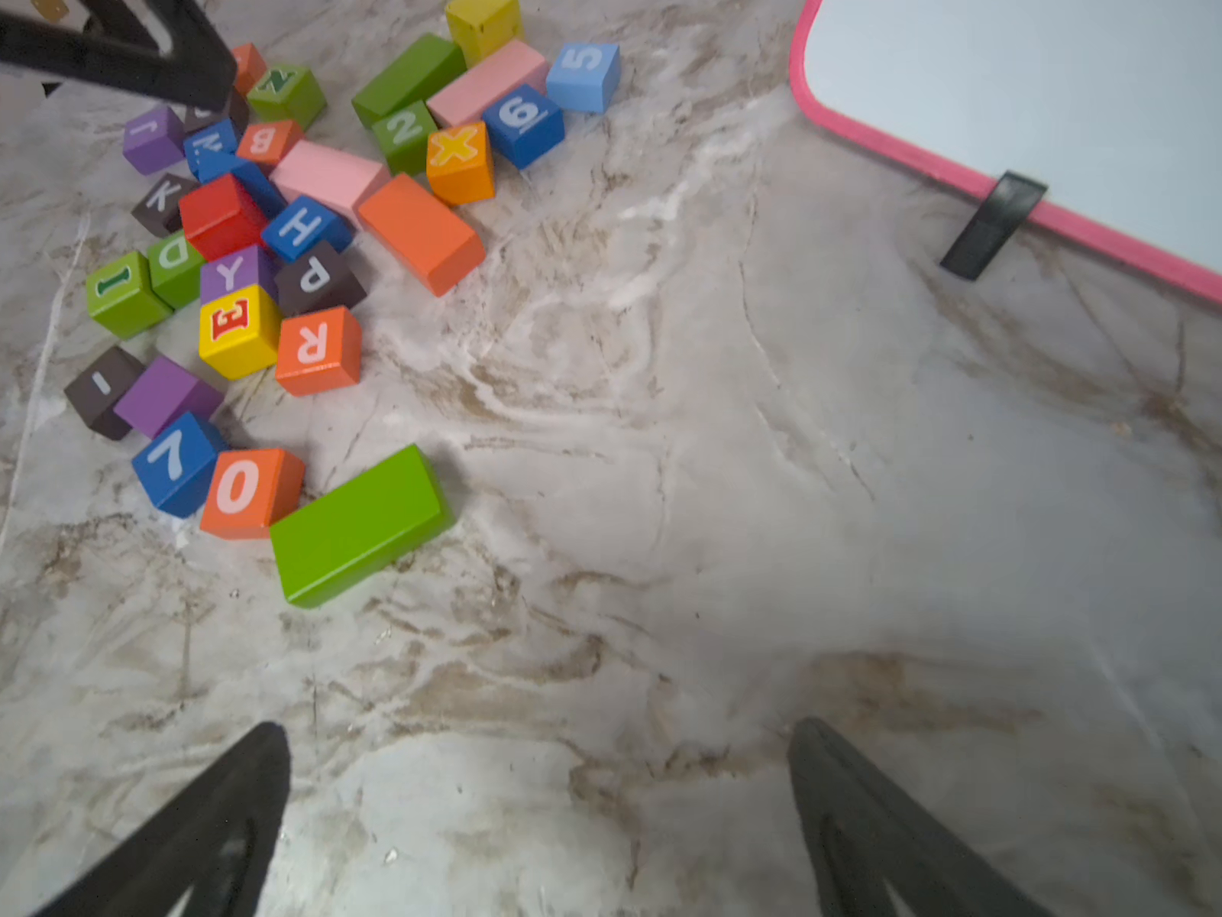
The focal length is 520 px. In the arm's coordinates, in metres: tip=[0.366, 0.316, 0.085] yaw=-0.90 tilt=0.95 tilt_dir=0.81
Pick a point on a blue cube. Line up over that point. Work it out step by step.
Blue cube: at (172, 466)
Spot straight below the gripper: (587, 746)
Error right in the image ≈ -0.160 m
Error up in the image ≈ 0.091 m
Image right, in the arm's axes = (cos(yaw), sin(yaw)) = (cos(-0.90), sin(-0.90)) = (0.622, -0.783)
Image up, in the arm's axes = (-sin(yaw), cos(yaw)) = (0.783, 0.622)
Move = error right × image right + error up × image up = -0.160 × (0.622, -0.783) + 0.091 × (0.783, 0.622) = (-0.028, 0.182) m
Target = tip + move = (0.366, 0.316) + (-0.028, 0.182) = (0.338, 0.498) m
Distance to move = √((-0.028)² + 0.182²) = 0.184 m
Lined up before moving (within 0.02 m)? 0.184 ≥ 0.02, so no
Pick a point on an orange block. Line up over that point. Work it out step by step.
Orange block: at (431, 240)
Spot straight below the gripper: (587, 746)
Error right in the image ≈ -0.060 m
Error up in the image ≈ 0.184 m
Image right, in the arm's axes = (cos(yaw), sin(yaw)) = (cos(-0.90), sin(-0.90)) = (0.622, -0.783)
Image up, in the arm's axes = (-sin(yaw), cos(yaw)) = (0.783, 0.622)
Move = error right × image right + error up × image up = -0.060 × (0.622, -0.783) + 0.184 × (0.783, 0.622) = (0.107, 0.161) m
Target = tip + move = (0.366, 0.316) + (0.107, 0.161) = (0.473, 0.477) m
Distance to move = √(0.107² + 0.161²) = 0.193 m
Lined up before moving (within 0.02 m)? 0.193 ≥ 0.02, so no
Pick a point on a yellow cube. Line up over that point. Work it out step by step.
Yellow cube: at (238, 319)
Spot straight below the gripper: (587, 746)
Error right in the image ≈ -0.144 m
Error up in the image ≈ 0.152 m
Image right, in the arm's axes = (cos(yaw), sin(yaw)) = (cos(-0.90), sin(-0.90)) = (0.622, -0.783)
Image up, in the arm's axes = (-sin(yaw), cos(yaw)) = (0.783, 0.622)
Move = error right × image right + error up × image up = -0.144 × (0.622, -0.783) + 0.152 × (0.783, 0.622) = (0.029, 0.207) m
Target = tip + move = (0.366, 0.316) + (0.029, 0.207) = (0.395, 0.523) m
Distance to move = √(0.029² + 0.207²) = 0.209 m
Lined up before moving (within 0.02 m)? 0.209 ≥ 0.02, so no
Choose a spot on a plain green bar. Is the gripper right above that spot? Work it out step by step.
Plain green bar: at (365, 523)
Spot straight below the gripper: (587, 746)
Error right in the image ≈ -0.073 m
Error up in the image ≈ 0.063 m
Image right, in the arm's axes = (cos(yaw), sin(yaw)) = (cos(-0.90), sin(-0.90)) = (0.622, -0.783)
Image up, in the arm's axes = (-sin(yaw), cos(yaw)) = (0.783, 0.622)
Move = error right × image right + error up × image up = -0.073 × (0.622, -0.783) + 0.063 × (0.783, 0.622) = (0.004, 0.096) m
Target = tip + move = (0.366, 0.316) + (0.004, 0.096) = (0.370, 0.412) m
Distance to move = √(0.004² + 0.096²) = 0.096 m
Lined up (within 0.02 m)? 0.096 ≥ 0.02, so no
